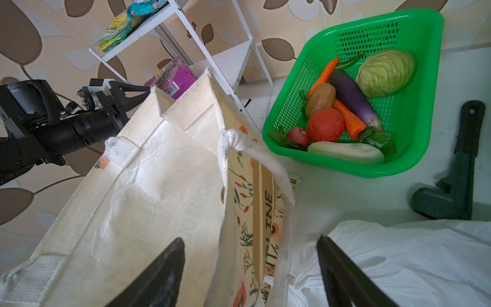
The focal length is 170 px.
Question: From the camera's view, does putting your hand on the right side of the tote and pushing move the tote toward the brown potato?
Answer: no

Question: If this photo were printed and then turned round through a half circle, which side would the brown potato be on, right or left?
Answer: left

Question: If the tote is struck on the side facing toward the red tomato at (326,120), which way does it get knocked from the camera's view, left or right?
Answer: left

